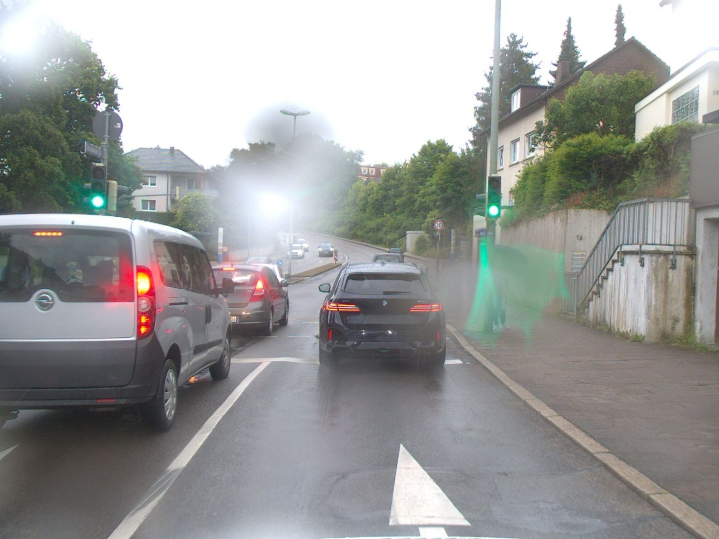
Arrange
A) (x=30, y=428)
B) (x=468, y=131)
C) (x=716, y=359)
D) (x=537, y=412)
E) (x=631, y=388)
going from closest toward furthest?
(x=30, y=428) < (x=537, y=412) < (x=631, y=388) < (x=716, y=359) < (x=468, y=131)

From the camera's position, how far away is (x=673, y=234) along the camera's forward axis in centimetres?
1500

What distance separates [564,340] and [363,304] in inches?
219

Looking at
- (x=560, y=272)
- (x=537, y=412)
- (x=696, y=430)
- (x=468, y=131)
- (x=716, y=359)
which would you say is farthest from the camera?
(x=468, y=131)

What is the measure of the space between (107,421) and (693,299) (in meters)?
10.8

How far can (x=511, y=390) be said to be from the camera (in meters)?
8.90

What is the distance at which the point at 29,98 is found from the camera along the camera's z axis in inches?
1890

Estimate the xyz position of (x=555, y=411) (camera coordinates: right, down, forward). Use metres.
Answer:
(2.00, 1.38, 7.40)

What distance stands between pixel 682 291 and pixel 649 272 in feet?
2.17

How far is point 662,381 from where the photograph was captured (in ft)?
30.4

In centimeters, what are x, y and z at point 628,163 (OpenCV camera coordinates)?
(696, -262, 1865)

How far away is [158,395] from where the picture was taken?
6.27m

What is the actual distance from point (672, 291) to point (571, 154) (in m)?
7.56

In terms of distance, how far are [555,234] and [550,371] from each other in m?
10.5

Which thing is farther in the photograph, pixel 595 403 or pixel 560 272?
pixel 560 272

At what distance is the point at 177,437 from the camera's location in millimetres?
6293

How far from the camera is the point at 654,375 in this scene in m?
9.61

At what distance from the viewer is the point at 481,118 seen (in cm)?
6470

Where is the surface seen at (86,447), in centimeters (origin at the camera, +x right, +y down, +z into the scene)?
(-212, 132, 581)

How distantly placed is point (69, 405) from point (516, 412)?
14.1 feet

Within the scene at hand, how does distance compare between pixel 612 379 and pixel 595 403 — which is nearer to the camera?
pixel 595 403

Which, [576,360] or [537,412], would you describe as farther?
[576,360]

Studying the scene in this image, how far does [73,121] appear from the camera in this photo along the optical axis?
58.1 metres
